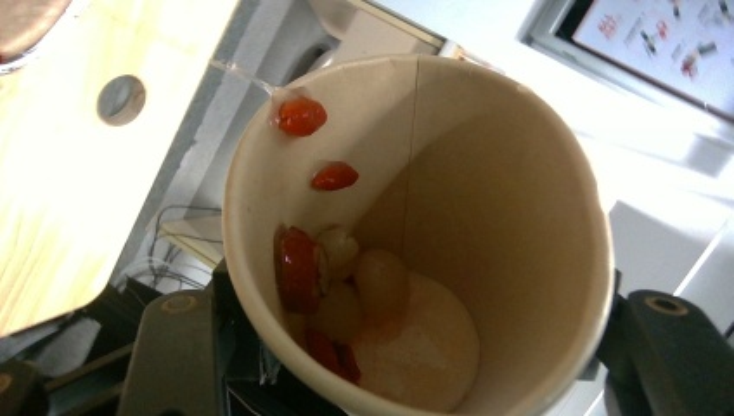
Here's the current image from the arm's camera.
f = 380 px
> Seen from the camera, which is farther off, the paper cup located at 414,234 or the surface at 489,297?
the paper cup located at 414,234
> Work out how far the surface at 319,37 is from the camera's viewpoint. Give it in cm.
192.6 cm
> Hey, which is nearer the camera, the surface at 421,195 or the surface at 438,92?
the surface at 438,92
> Could you check if the surface at 630,65 is closer to the camera than 51 cm? Return a boolean.
false
